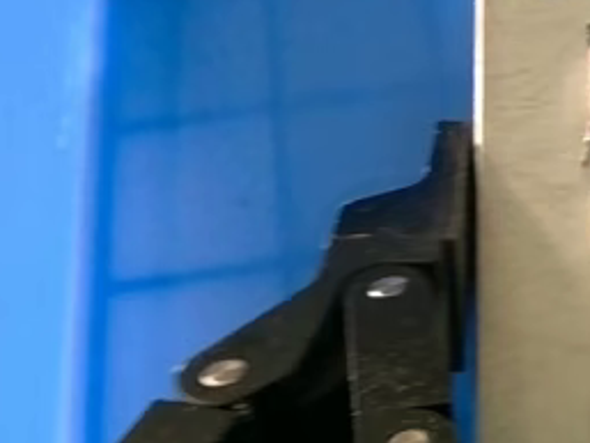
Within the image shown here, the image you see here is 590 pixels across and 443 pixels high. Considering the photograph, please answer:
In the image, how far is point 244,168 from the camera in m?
0.19

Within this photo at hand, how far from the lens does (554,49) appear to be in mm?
154

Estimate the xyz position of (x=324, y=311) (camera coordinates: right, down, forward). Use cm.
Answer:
(0.4, 1.0, 12.0)

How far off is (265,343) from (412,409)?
0.02 meters

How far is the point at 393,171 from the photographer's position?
18.7 cm

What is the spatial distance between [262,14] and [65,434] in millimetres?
86

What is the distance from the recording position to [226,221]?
0.619 feet

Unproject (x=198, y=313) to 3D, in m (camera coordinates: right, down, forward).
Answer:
(-0.015, 0.015, 0.183)

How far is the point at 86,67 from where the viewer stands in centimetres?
20.5

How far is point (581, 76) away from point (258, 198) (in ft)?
0.22

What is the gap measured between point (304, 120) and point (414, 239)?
71 mm

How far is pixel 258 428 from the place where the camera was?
0.364ft

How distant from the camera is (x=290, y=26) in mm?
203

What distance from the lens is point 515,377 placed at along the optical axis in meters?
0.14

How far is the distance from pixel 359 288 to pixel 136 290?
0.248 ft

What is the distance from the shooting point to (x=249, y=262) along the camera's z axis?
0.18m

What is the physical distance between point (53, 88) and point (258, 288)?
0.169ft

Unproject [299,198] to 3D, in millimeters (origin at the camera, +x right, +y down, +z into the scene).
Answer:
(1, -4, 188)
